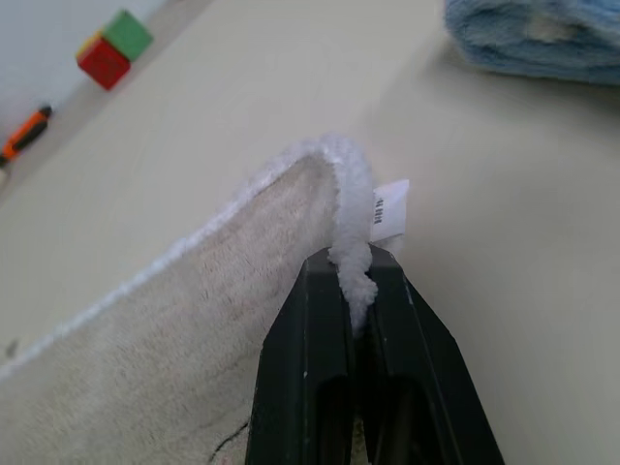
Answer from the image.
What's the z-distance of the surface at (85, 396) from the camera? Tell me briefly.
The surface at (85, 396) has a depth from the camera of 13.4 cm.
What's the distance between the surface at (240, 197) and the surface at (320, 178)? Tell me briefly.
distance from the surface at (240, 197) to the surface at (320, 178) is roughly 2.9 cm
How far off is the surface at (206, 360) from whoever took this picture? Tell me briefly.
The distance from the camera to the surface at (206, 360) is 10.8 cm.
